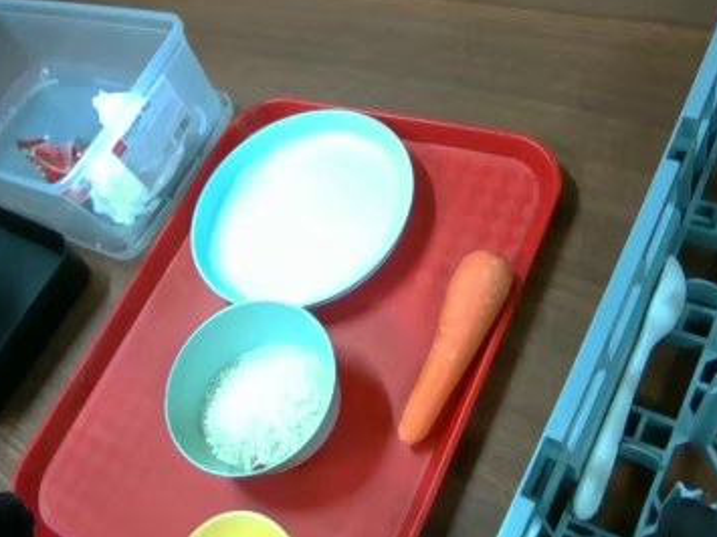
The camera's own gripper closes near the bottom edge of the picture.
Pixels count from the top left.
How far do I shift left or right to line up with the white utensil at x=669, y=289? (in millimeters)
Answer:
Right: 180 mm.
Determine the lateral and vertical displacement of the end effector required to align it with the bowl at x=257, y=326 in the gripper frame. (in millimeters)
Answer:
Left: 61 mm / down: 142 mm.
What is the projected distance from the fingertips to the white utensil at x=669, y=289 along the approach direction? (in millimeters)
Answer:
Around 259 mm.
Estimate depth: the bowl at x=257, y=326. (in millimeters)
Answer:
Around 454 mm.
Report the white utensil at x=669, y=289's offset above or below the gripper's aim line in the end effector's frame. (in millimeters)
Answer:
Down: 80 mm.
